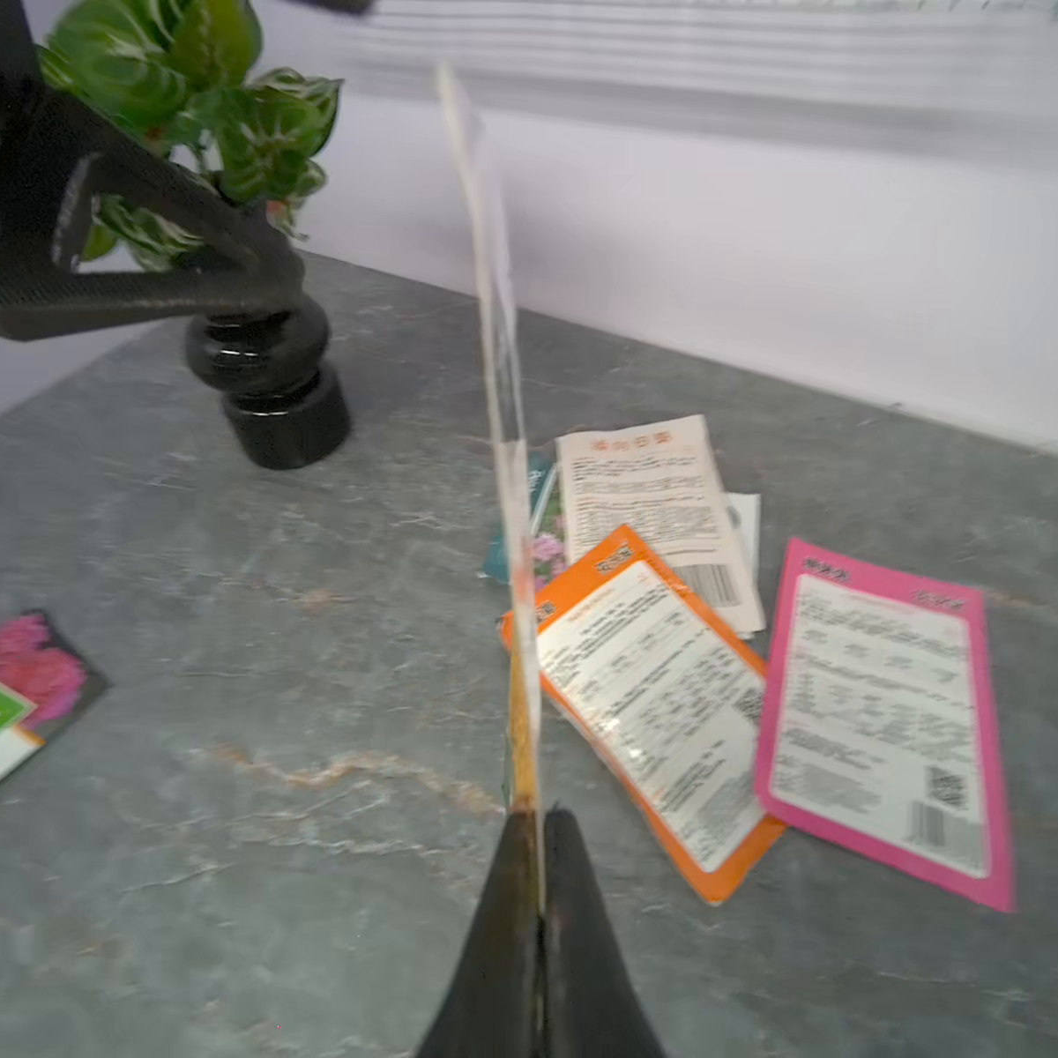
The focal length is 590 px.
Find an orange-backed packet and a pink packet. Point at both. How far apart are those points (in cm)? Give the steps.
Orange-backed packet: pixel (654, 677), depth ≈ 33.2 cm
Pink packet: pixel (877, 740), depth ≈ 30.8 cm
Difference across the image ≈ 11.3 cm
Depth difference = 33.2 - 30.8 = 2.4 cm
Straight-line distance = √(difference across the image² + depth difference²) = √(11.3² + 2.4²) = 11.6 cm
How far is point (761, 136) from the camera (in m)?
0.425
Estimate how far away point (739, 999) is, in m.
0.242
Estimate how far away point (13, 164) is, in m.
0.146
